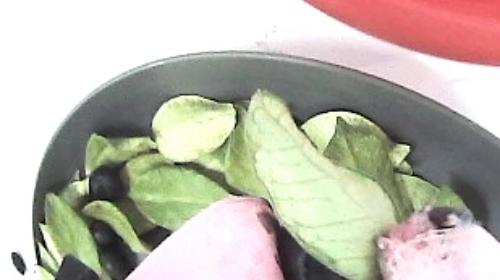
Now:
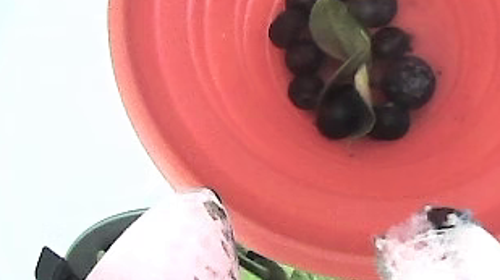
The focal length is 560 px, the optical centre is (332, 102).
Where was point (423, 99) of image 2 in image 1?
out of view
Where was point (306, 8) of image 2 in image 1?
out of view
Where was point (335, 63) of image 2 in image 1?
out of view
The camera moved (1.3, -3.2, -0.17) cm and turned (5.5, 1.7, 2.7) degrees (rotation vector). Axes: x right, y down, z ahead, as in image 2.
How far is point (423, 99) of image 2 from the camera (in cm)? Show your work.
Match in image 1: out of view, so can't triangulate
Depth by eye ≈ 20.4 cm
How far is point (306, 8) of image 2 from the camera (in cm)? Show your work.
Match in image 1: out of view, so can't triangulate
Depth by eye ≈ 21.1 cm
